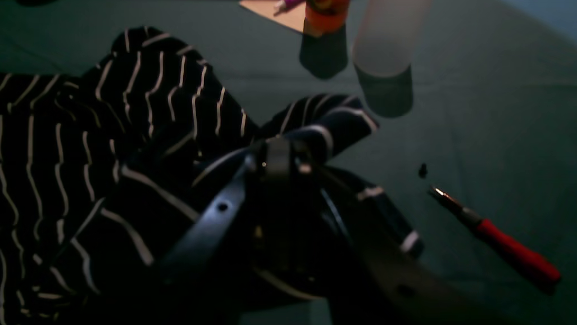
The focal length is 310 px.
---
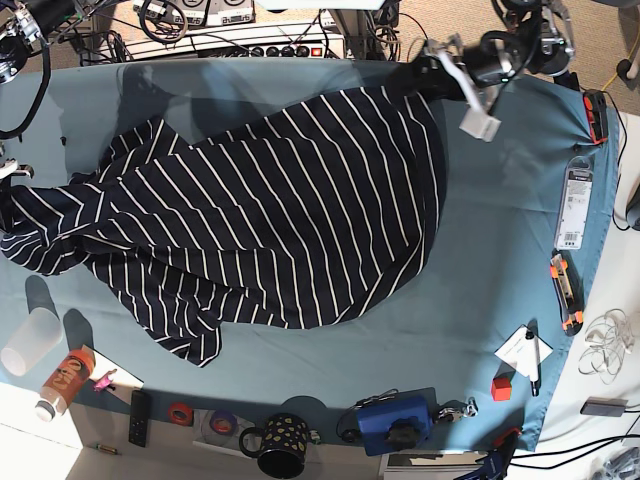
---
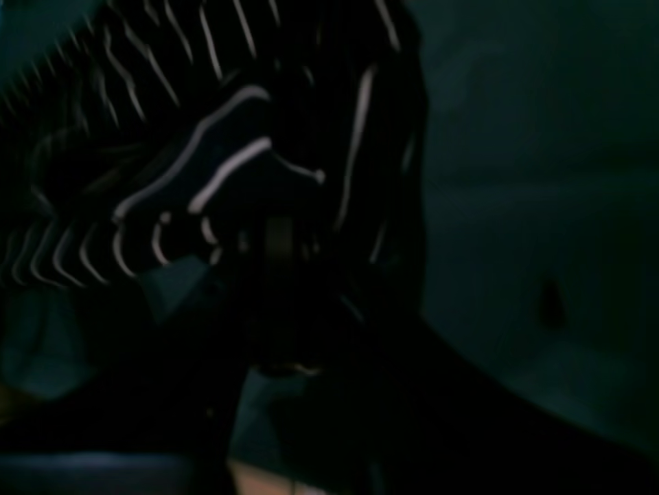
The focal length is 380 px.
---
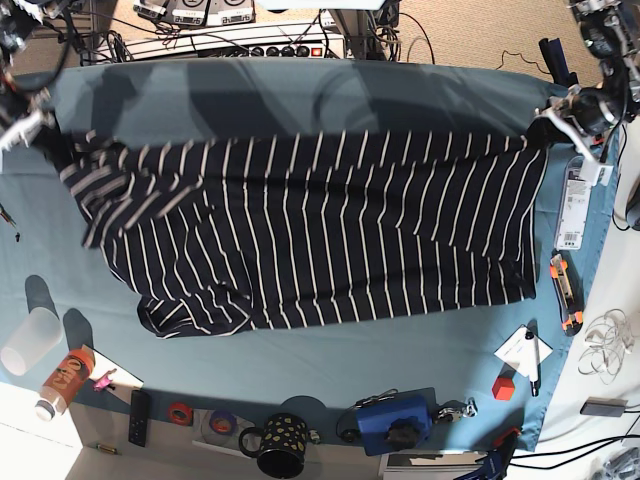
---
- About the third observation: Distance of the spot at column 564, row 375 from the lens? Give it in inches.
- It's roughly 6.3 in from the lens.
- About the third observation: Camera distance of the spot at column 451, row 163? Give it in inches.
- Maybe 7.6 in.
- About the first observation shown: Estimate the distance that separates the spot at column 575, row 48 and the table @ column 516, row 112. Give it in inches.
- Somewhere around 7.1 in.
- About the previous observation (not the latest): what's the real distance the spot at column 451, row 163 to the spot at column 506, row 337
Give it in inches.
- Somewhere around 3.3 in.
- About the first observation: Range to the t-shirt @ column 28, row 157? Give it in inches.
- I'd say 12.3 in.
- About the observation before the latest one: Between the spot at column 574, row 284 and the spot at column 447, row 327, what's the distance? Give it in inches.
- My estimate is 2.1 in.
